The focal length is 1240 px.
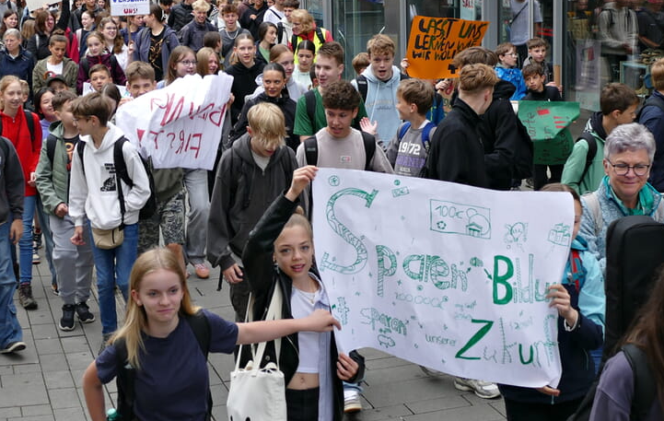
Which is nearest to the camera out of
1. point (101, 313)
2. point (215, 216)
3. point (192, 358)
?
point (192, 358)

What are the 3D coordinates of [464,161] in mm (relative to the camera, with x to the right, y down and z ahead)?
(771, -284, 7163)

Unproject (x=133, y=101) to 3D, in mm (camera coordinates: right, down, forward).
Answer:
(-1428, -781, 8870)

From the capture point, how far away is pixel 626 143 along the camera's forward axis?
4.90 metres

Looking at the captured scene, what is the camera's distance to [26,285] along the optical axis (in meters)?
9.96

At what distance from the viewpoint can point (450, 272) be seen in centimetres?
498

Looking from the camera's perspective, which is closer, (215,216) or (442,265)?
(442,265)

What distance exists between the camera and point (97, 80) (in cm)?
1067

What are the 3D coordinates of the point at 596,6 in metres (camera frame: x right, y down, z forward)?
(3.01, -2.32, 13.98)

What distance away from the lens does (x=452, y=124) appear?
284 inches

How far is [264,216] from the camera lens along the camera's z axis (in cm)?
525

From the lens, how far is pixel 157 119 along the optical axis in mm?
8707

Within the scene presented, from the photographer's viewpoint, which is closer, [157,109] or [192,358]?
[192,358]

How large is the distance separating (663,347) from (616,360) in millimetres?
147

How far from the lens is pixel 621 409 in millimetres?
3520

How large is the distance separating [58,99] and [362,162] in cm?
290

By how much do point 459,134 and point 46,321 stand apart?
3.92 m

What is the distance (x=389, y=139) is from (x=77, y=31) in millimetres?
10878

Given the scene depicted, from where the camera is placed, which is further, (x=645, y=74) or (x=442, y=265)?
(x=645, y=74)

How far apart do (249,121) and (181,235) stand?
216cm

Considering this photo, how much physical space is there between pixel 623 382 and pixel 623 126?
1744 mm

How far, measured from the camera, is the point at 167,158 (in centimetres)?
876

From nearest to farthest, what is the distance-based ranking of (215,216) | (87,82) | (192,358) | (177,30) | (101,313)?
(192,358) < (215,216) < (101,313) < (87,82) < (177,30)
